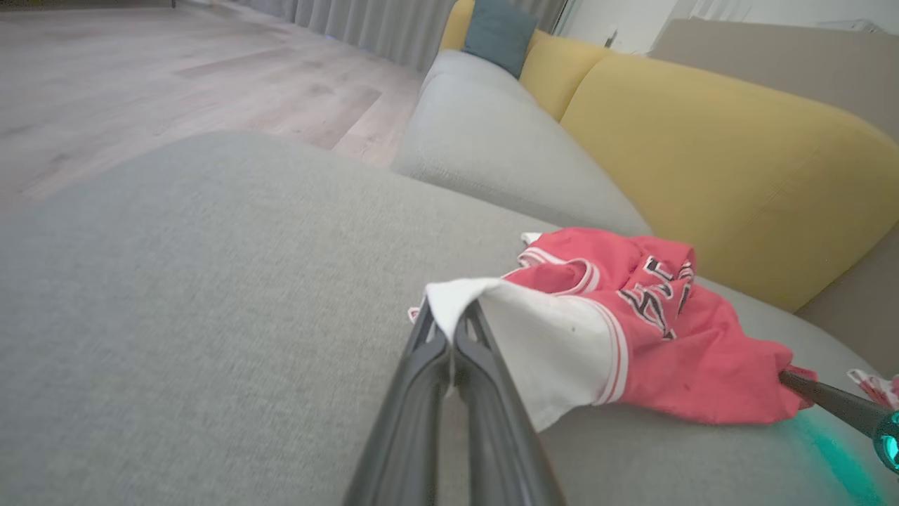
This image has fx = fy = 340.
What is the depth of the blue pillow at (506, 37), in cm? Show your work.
Physical size ≈ 43.6 cm
Edge pixels: (469, 25), (528, 44)
Size in pixels = √((528 - 469)² + (44 - 25)²) = 62 px
Distance = focal length · physical size / size in pixels = 340 · 43.6 / 62 = 239.1 cm
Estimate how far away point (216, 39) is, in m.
1.90
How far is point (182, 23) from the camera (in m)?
1.95
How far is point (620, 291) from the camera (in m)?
0.25
